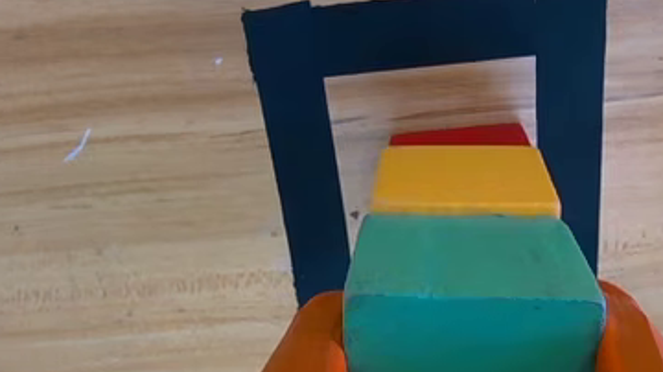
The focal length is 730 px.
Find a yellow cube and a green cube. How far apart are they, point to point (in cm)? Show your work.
Yellow cube: at (459, 181), depth ≈ 15.6 cm
Green cube: at (472, 350), depth ≈ 11.9 cm
Gap across the image ≈ 3.2 cm
Depth gap = 15.6 − 11.9 = 3.7 cm
Distance = √(gap across the image² + depth gap²) = √(3.2² + 3.7²) = 4.9 cm
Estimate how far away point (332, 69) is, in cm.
21.2
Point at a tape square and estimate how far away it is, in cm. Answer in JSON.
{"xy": [291, 157], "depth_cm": 22.5}
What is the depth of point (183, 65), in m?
0.212
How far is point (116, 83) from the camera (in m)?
0.214
